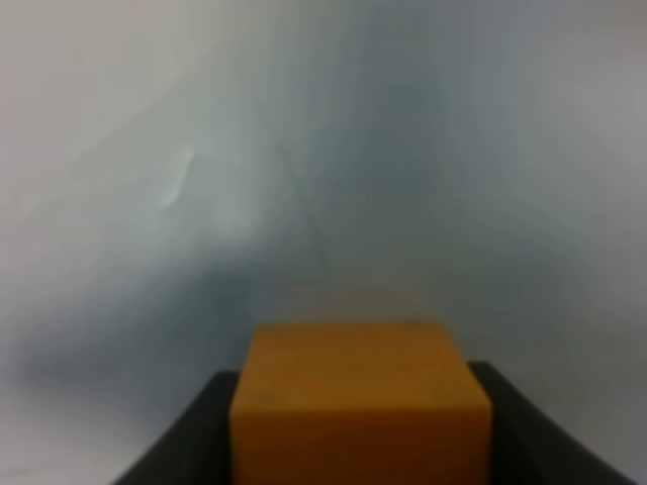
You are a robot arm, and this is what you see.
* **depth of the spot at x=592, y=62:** 11 centimeters
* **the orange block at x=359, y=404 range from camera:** 10 centimeters
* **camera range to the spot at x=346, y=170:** 12 centimeters
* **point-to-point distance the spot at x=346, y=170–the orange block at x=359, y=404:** 5 centimeters
